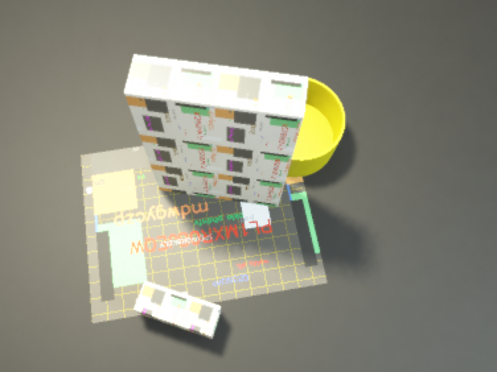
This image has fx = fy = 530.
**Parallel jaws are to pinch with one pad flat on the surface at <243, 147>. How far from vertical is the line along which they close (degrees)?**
Around 90°.

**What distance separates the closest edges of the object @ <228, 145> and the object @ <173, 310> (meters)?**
Around 0.122 meters.

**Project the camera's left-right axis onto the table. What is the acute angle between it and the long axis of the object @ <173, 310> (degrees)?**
Around 17°.

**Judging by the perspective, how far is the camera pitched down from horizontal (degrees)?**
Around 70°.

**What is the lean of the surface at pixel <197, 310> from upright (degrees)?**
Around 90°.

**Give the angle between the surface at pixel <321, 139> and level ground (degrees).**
Around 0°.

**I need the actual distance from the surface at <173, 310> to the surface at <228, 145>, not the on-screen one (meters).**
Around 0.198 meters.

